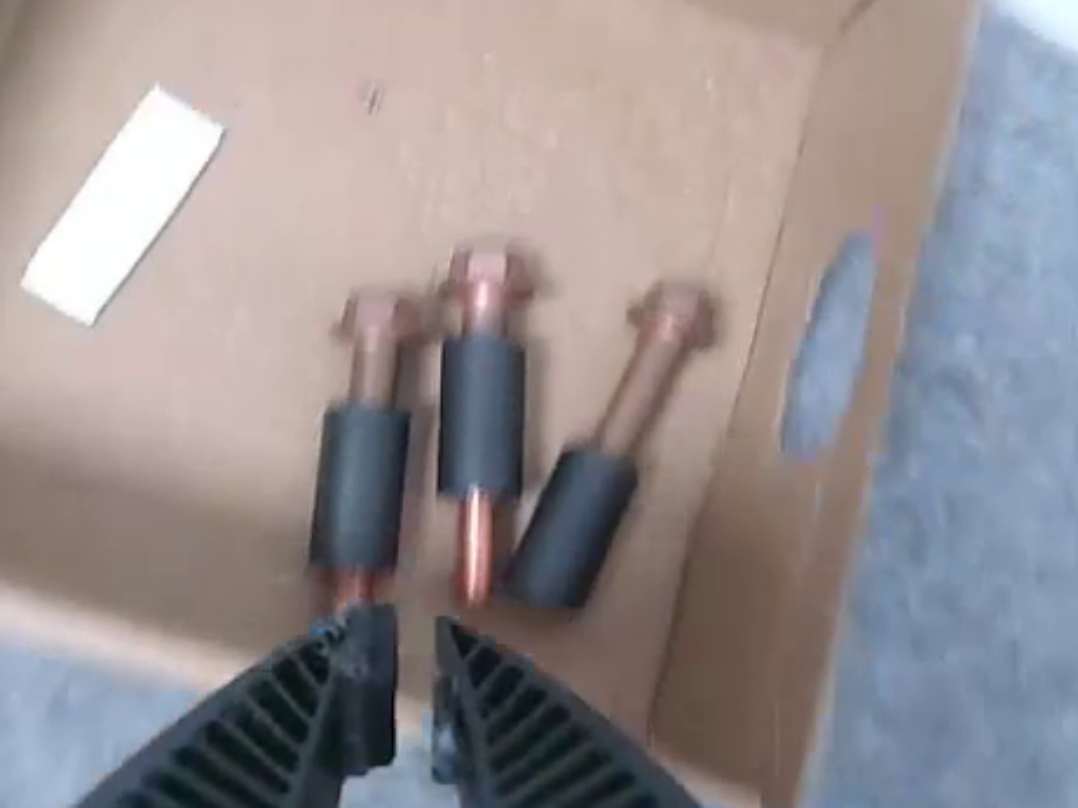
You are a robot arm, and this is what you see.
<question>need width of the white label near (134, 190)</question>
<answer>0.018 m.</answer>
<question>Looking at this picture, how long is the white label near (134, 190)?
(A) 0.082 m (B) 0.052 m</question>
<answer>B</answer>
